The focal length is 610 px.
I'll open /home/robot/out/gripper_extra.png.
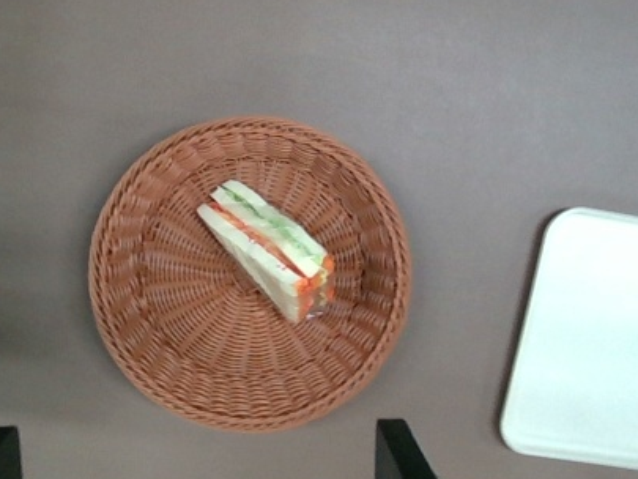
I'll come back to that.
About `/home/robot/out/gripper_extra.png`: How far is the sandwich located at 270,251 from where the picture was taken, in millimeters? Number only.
505
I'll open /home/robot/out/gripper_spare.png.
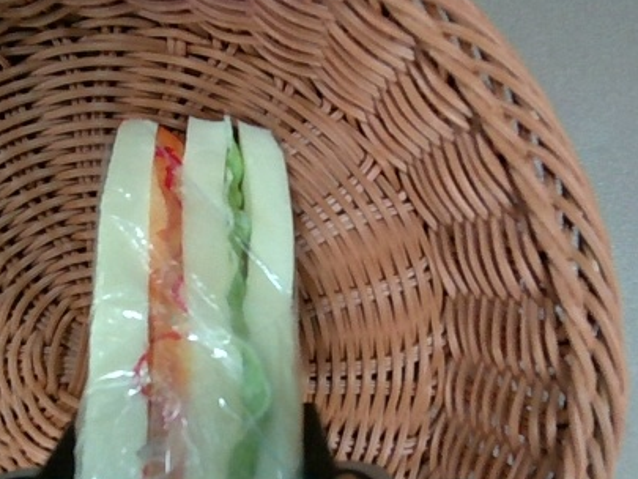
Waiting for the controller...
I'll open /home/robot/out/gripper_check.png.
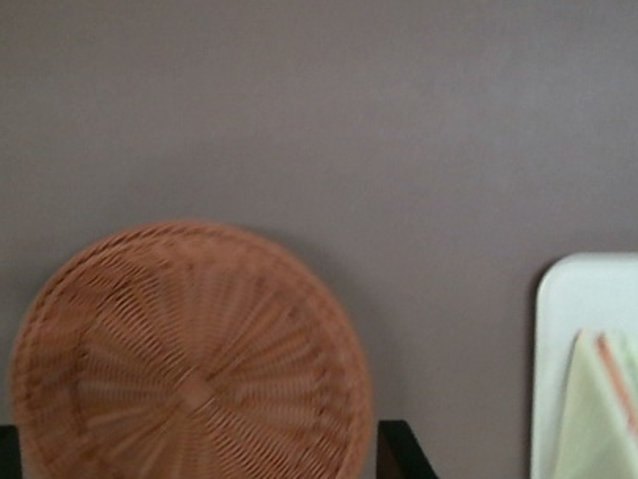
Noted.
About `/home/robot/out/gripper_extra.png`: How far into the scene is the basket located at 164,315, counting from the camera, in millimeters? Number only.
590
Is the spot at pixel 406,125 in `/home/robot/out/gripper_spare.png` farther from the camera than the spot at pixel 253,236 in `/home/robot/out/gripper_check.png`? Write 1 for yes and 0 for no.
0
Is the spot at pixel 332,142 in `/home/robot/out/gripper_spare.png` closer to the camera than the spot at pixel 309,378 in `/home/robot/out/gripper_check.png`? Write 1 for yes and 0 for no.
1
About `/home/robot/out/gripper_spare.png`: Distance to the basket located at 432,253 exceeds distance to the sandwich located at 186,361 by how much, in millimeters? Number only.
64
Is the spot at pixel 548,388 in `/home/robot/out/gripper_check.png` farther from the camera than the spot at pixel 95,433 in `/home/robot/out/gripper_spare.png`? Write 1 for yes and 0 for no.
1
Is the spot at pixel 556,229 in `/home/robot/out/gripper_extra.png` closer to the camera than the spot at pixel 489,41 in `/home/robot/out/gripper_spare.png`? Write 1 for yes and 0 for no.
0
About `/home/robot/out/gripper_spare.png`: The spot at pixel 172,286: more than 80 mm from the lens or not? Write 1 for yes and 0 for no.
1
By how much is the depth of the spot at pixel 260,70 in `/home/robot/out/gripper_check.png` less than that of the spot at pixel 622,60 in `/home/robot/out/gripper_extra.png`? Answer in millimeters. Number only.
112
